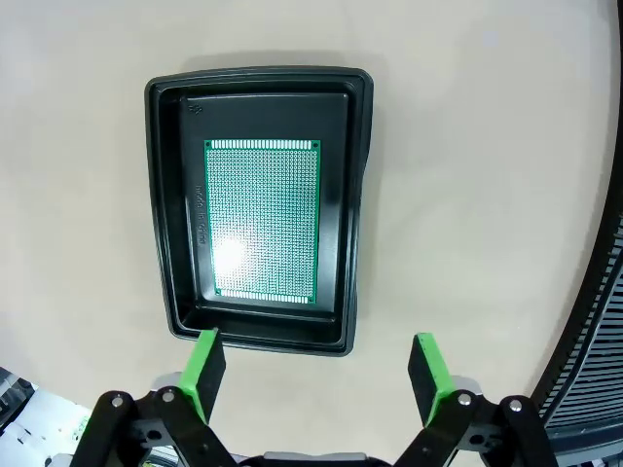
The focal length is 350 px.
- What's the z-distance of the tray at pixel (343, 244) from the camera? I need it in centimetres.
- around 23 cm
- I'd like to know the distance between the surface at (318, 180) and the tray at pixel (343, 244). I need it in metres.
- around 0.05 m
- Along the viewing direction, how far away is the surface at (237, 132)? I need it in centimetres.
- around 22 cm
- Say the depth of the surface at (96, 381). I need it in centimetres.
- around 34 cm
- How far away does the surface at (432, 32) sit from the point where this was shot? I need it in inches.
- around 7 in
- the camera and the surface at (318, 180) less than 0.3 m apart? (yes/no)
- yes
